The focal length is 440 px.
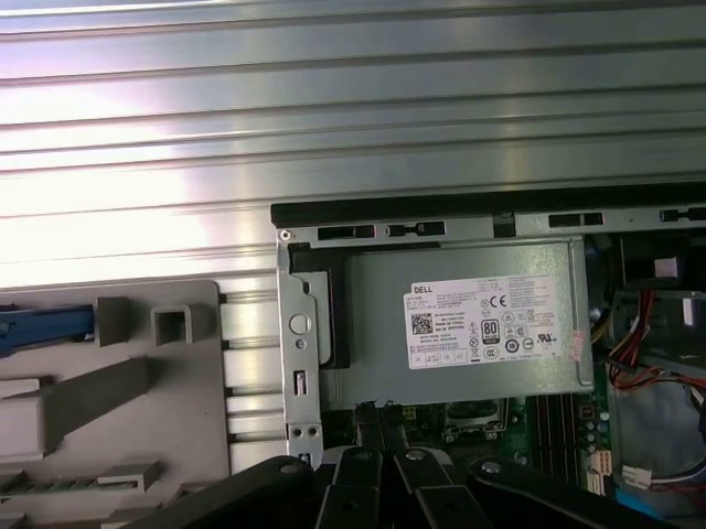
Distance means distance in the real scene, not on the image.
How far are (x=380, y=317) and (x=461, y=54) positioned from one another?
0.282 meters

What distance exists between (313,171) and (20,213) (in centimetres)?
25.4

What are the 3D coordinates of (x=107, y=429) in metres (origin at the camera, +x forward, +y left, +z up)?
(0.360, 0.204, -0.133)

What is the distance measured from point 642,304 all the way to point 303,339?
26.7 cm

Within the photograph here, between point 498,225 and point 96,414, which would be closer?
point 498,225

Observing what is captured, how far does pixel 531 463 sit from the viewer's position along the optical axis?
355 mm

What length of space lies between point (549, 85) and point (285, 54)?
9.23 inches

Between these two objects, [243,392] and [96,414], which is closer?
[96,414]

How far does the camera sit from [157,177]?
372mm

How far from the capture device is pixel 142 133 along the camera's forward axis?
37.3 centimetres

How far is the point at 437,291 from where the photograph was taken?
0.711 feet

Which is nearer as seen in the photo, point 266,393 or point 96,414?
point 96,414

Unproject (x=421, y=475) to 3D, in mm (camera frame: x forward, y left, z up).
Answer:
(106, -17, -50)

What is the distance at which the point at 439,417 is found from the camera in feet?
1.160

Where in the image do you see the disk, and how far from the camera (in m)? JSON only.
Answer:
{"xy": [44, 328], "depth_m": 0.276}

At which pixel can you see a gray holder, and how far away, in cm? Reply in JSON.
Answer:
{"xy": [122, 386], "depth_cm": 32.2}

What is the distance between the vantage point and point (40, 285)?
1.207 feet

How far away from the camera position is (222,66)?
1.234 feet

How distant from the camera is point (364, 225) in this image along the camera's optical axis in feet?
0.681
